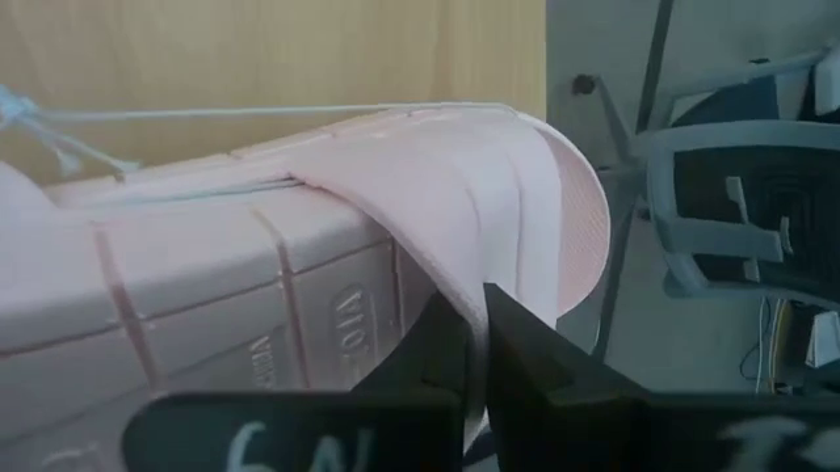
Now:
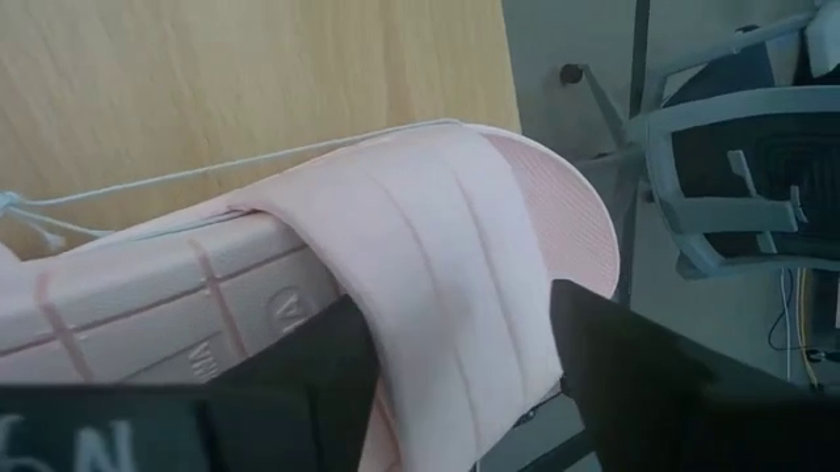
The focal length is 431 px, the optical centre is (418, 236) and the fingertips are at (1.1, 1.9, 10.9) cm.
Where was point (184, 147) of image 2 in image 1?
[235, 85]
